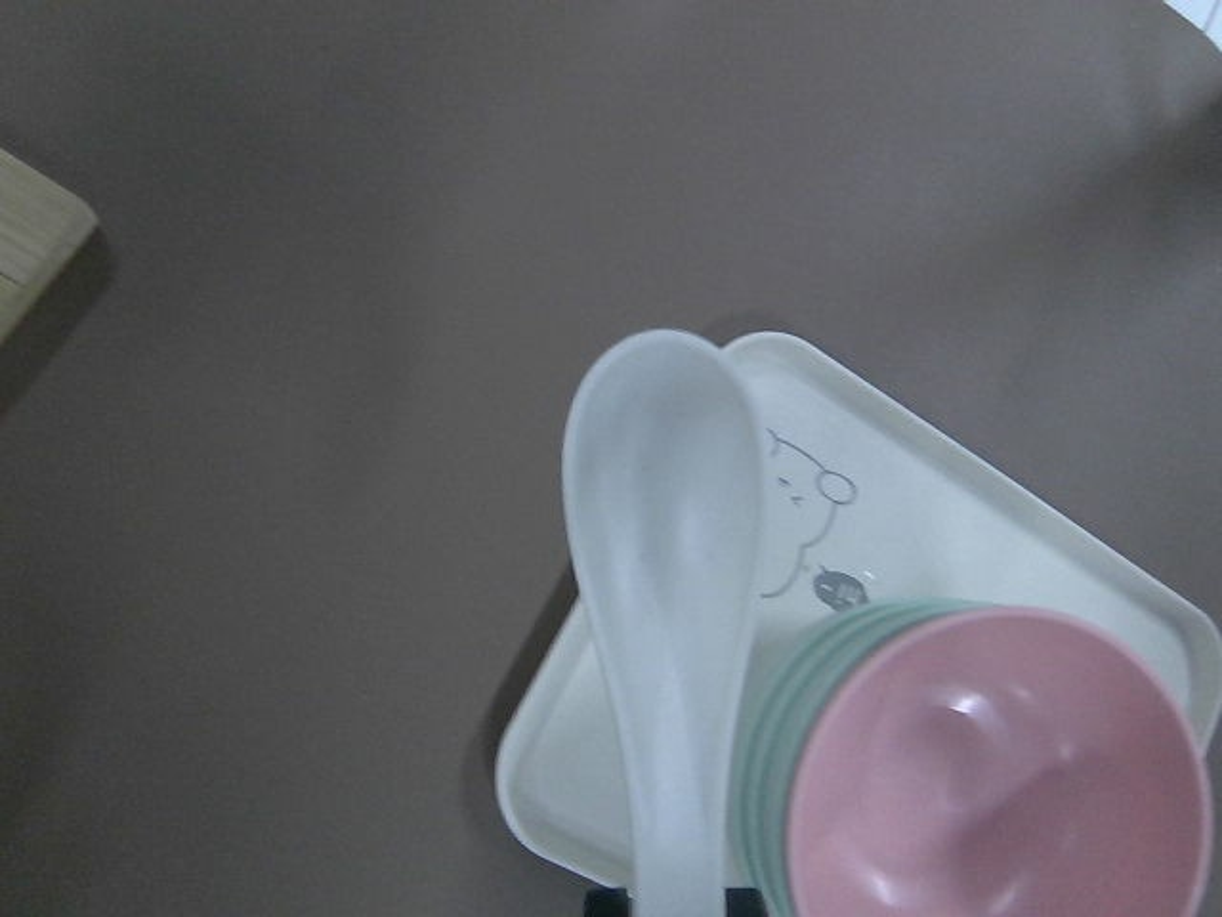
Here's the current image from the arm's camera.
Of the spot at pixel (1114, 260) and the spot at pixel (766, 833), the spot at pixel (766, 833) is higher.
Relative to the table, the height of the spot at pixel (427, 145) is 0 in.
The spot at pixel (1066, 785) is 3 in above the table.
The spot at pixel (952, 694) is 2 in above the table.
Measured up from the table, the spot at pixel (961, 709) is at 2 in.
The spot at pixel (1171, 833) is 4 in above the table.
